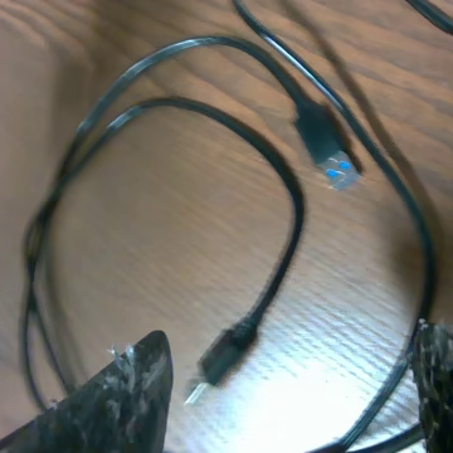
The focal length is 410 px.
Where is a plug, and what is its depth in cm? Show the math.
Position in the image: (317, 127)
Opposite edges: (309, 153), (342, 136)
Apparent size = sqrt((342 - 309)**2 + (153 - 136)**2) = 37 px
Physical size ~ 1.6 cm
Distance = focal length * physical size / apparent size = 410 * 1.6 / 37 = 17.7 cm
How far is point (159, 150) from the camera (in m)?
0.23
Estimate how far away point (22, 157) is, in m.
0.28
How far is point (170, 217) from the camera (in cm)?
21.5
